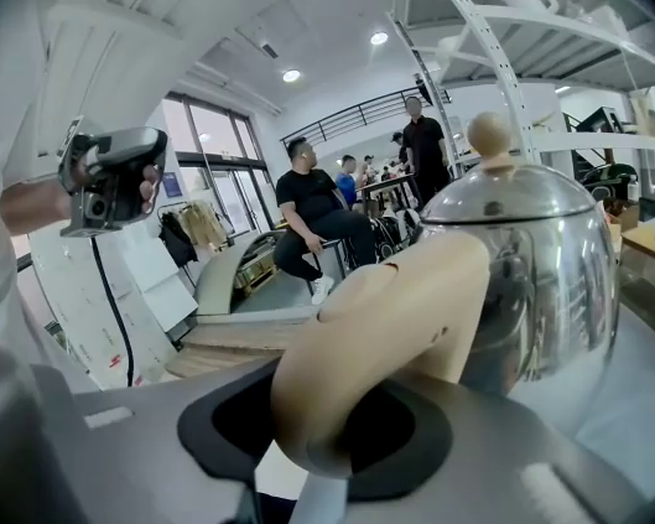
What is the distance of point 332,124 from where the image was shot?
18.711ft

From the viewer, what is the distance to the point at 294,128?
5944 millimetres

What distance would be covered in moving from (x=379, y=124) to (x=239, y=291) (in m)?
6.532

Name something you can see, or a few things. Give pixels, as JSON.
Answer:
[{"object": "beige handle", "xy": [384, 327]}, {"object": "round knob", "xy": [489, 135]}]

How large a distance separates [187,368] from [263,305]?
1011mm

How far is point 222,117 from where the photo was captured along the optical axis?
4174mm

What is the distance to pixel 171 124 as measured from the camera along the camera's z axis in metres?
2.685

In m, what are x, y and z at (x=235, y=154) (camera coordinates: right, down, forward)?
(-2.533, -3.048, 4.526)

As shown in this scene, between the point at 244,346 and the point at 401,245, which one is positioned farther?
the point at 401,245

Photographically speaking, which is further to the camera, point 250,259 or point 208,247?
point 208,247

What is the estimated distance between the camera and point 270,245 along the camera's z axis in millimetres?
2959

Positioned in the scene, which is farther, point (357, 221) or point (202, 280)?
point (202, 280)

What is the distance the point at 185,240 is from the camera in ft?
7.011

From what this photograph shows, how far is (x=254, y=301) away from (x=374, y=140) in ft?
20.568

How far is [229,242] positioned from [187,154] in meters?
2.184

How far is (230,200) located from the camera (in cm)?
418.2

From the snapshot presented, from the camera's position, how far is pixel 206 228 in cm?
272.9

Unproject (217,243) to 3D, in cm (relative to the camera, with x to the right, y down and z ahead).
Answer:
(-183.4, -32.0, 283.6)
